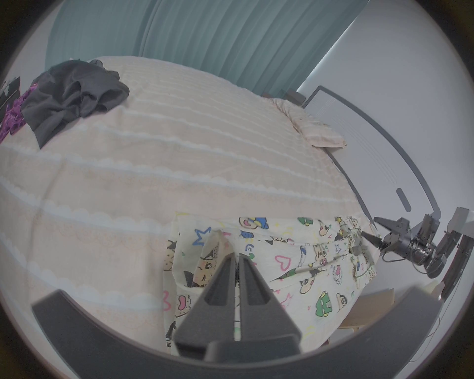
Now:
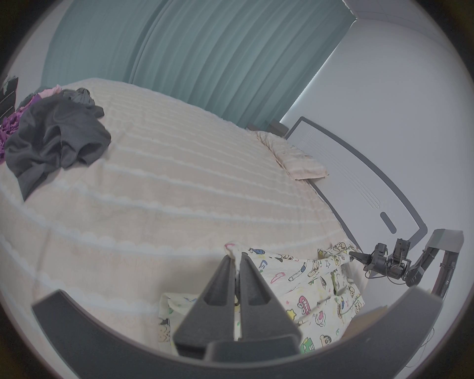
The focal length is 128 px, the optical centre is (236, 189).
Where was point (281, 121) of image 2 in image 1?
[298, 90]
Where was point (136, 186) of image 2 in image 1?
[156, 125]
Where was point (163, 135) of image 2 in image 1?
[179, 91]
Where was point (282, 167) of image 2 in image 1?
[299, 133]
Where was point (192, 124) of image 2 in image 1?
[206, 86]
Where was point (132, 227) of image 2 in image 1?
[150, 154]
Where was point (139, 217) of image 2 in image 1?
[157, 147]
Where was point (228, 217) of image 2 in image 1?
[246, 159]
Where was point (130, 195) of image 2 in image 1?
[150, 131]
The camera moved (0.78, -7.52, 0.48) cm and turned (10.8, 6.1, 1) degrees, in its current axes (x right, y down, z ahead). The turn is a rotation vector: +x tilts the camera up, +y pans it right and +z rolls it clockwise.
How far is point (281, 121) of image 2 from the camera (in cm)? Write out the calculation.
Match in image 1: (298, 90)
Lens distortion: too large to triangulate
Estimated depth ≈ 149.9 cm
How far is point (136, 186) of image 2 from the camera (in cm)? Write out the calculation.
Match in image 1: (156, 125)
Lens distortion: too large to triangulate
Estimated depth ≈ 20.1 cm
